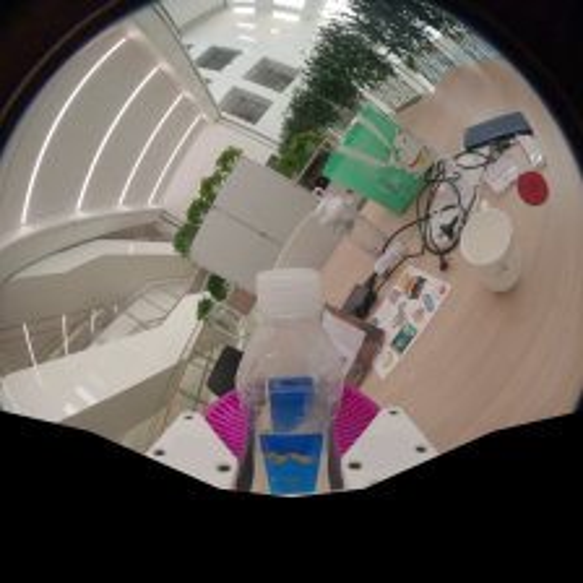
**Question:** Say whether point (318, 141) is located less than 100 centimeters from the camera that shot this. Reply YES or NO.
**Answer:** NO.

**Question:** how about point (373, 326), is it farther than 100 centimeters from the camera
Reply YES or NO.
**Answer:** NO.

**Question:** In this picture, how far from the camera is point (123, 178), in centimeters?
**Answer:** Around 457 centimeters.

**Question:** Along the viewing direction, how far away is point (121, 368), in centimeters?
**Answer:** Around 256 centimeters.

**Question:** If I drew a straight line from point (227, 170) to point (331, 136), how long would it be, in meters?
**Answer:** Around 2.51 meters.

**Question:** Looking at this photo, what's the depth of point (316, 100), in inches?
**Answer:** Around 111 inches.

